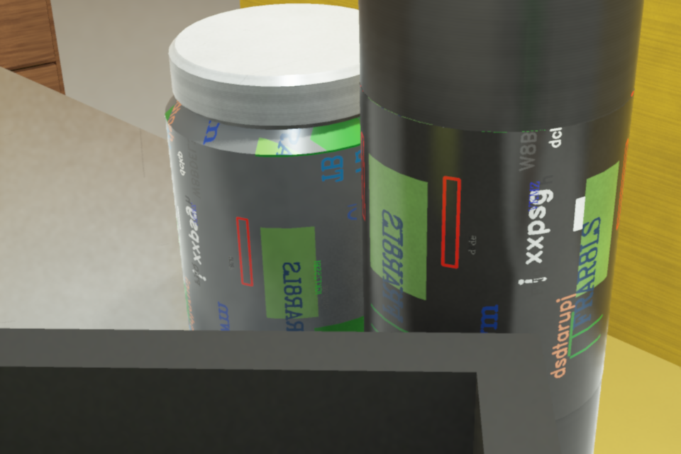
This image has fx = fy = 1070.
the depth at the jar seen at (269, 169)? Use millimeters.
282 millimetres.
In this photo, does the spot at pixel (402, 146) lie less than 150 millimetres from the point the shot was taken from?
No.
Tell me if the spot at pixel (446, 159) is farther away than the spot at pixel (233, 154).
No.
